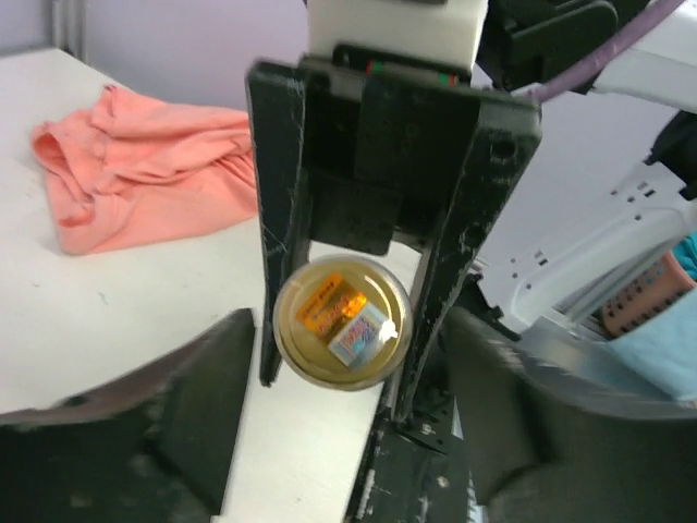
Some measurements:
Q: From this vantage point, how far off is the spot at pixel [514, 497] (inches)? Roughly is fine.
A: 3 in
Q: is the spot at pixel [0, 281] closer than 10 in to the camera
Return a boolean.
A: False
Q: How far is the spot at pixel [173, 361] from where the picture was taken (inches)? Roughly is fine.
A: 4 in
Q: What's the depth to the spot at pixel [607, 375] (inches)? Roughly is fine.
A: 27 in
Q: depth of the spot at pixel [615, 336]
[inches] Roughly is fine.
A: 30 in
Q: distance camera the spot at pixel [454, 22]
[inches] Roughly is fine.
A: 5 in
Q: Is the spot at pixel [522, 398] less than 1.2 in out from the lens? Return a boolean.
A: False
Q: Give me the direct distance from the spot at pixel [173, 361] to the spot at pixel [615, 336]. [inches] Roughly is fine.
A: 33 in
